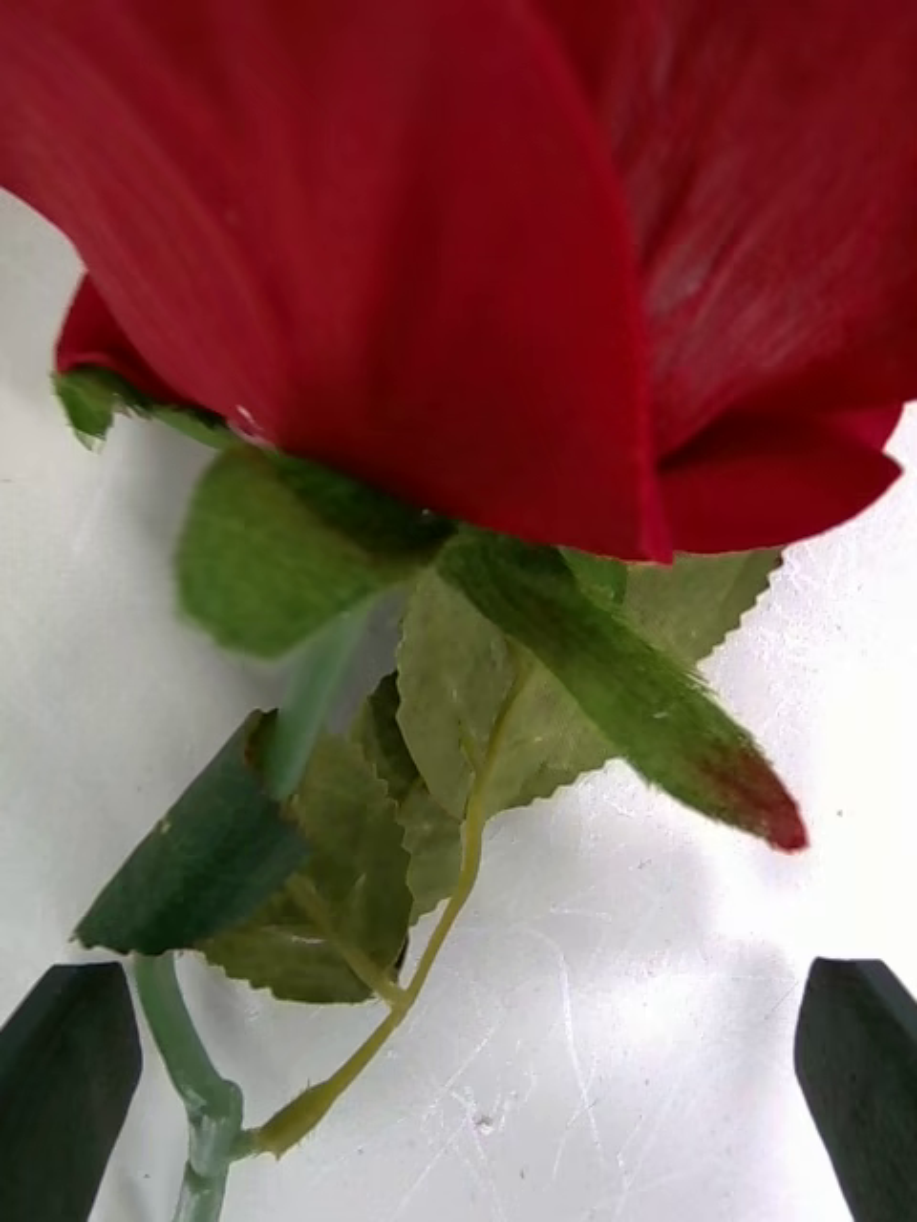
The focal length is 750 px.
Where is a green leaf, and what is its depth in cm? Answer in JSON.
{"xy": [348, 919], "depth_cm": 8.7}
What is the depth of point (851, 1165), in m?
0.085
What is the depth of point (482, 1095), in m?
0.117
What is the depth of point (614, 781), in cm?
10.8
